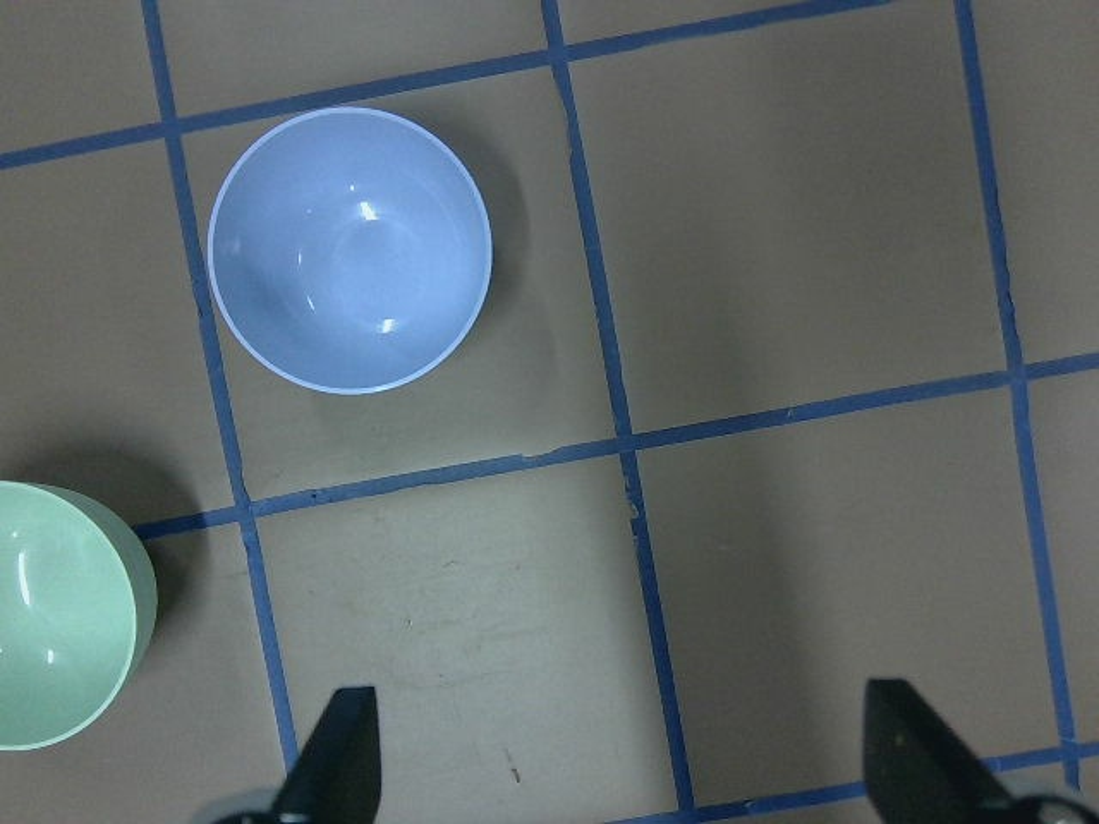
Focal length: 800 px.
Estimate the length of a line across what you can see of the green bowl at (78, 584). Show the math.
Real size ≈ 13.2 cm
Edges: (78, 493), (78, 730)
Apparent size = 730 - 493 = 237 px
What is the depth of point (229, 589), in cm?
50.3
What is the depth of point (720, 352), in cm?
48.8
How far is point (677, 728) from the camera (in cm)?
50.0
